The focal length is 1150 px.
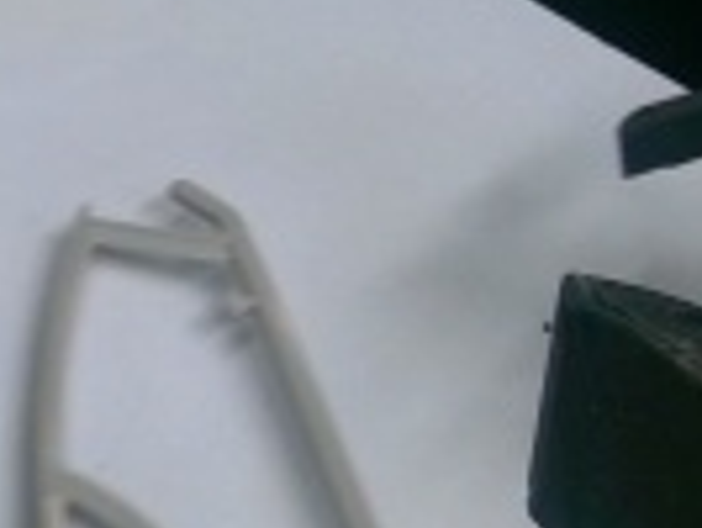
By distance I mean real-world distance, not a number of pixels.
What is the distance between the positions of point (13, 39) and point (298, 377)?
19.7 cm

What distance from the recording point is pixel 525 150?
53.6 cm

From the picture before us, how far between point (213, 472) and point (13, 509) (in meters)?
0.065

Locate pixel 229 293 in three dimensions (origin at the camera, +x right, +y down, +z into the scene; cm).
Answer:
(-4.4, 1.0, 40.9)

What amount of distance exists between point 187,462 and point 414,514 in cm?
7.3

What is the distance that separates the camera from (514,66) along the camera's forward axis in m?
0.584

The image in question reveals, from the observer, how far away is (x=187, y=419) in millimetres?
364

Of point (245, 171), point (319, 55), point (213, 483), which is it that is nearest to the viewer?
point (213, 483)

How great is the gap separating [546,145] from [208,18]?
0.160m

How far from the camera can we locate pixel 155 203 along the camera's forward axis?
0.429 m

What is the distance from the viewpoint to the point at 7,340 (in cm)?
35.8

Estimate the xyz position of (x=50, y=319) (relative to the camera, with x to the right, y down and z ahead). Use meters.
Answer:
(-0.099, 0.018, 0.369)

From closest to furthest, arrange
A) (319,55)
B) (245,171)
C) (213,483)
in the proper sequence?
(213,483)
(245,171)
(319,55)

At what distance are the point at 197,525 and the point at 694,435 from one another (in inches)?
10.46

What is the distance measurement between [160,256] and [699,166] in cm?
27.5

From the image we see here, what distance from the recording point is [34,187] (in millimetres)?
410

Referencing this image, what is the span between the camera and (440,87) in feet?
1.806

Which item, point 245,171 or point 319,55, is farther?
point 319,55

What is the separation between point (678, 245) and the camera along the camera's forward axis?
0.522 meters

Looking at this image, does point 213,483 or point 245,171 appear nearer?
point 213,483

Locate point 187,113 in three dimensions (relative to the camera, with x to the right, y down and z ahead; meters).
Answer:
(-0.068, -0.062, 0.473)

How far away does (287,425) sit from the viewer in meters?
0.378
